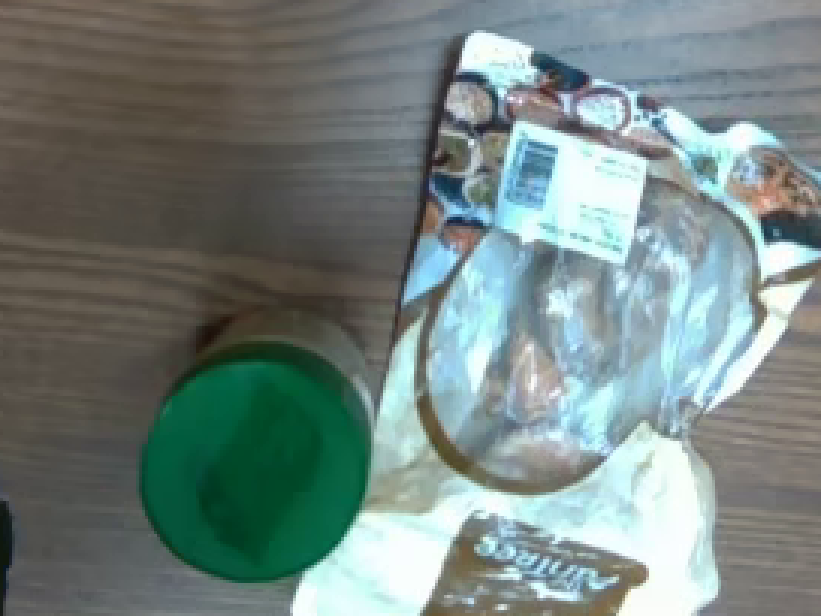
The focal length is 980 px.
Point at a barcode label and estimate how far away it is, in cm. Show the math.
Position in the image: (568, 182)
Opposite edges: (504, 175), (638, 210)
Size in the image = sqrt((638 - 504)**2 + (210 - 175)**2) = 138 px
Actual size ~ 4.8 cm
Depth = focal length * actual size / size in the image = 980 * 4.8 / 138 = 34.1 cm
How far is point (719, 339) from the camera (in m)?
0.359
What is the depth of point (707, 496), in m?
0.374
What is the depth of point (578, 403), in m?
0.352
